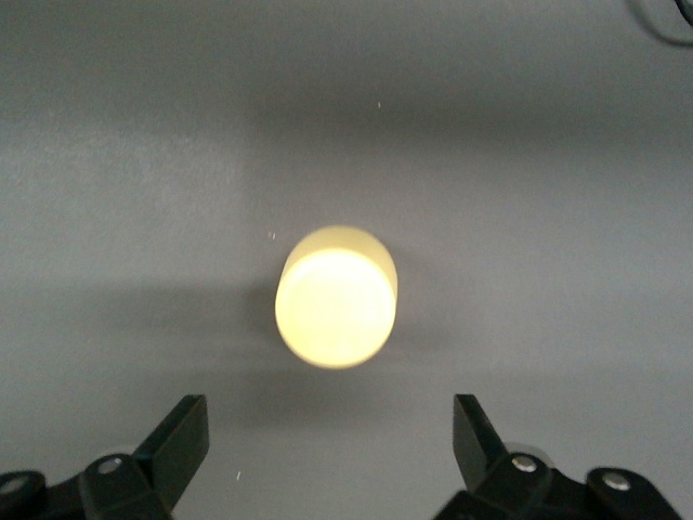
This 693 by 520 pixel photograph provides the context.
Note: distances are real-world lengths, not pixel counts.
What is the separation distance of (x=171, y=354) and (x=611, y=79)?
0.34 m

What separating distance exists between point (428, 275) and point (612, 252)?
0.12 metres

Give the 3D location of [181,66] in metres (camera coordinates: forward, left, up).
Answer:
(0.263, 0.106, 0.123)

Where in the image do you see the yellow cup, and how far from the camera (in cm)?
(335,312), 19.0 cm

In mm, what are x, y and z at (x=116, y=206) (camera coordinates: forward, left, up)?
(271, 152, 36)

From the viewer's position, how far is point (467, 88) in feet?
0.87

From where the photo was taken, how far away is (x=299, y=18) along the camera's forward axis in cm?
26.1

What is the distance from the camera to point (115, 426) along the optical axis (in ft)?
0.94

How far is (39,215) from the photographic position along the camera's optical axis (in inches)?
10.68

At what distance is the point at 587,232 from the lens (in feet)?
0.90

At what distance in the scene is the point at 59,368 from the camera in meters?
0.28

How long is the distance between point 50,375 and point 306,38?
0.28 metres

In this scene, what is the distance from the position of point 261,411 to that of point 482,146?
0.751 feet

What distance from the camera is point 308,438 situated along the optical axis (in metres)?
0.29

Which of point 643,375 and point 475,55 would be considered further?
point 643,375

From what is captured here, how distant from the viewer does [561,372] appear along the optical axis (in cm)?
28.4

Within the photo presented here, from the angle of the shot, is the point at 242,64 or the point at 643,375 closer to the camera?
the point at 242,64
